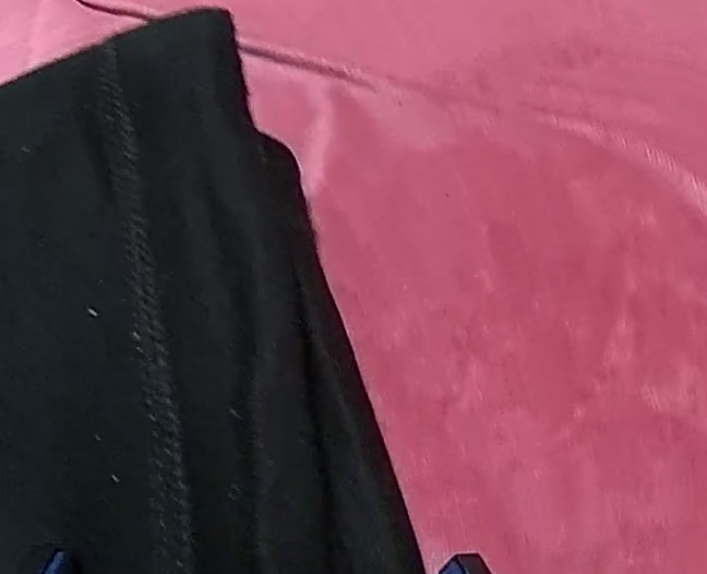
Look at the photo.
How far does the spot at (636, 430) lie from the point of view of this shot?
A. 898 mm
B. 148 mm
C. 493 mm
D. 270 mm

B

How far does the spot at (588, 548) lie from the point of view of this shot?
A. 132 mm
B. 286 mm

A

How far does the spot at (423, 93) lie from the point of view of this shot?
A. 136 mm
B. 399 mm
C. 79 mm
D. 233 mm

D

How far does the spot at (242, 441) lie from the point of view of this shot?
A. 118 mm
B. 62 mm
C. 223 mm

A

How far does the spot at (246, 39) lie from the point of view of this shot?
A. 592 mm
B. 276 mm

B

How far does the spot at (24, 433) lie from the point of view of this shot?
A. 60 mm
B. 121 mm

B

